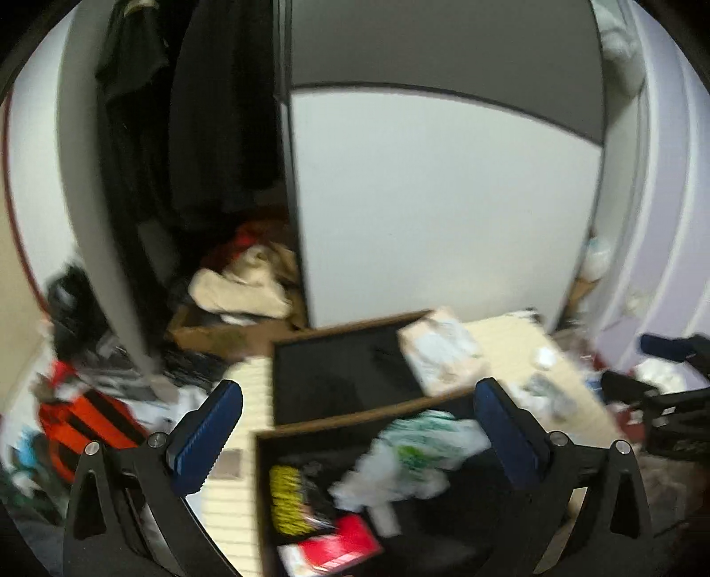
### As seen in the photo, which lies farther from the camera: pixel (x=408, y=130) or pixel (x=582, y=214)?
pixel (x=582, y=214)

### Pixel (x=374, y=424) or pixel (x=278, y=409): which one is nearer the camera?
pixel (x=374, y=424)

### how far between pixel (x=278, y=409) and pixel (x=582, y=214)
79.1 cm

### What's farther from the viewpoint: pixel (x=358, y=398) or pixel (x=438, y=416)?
pixel (x=358, y=398)

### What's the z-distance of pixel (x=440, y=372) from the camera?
36.2 cm

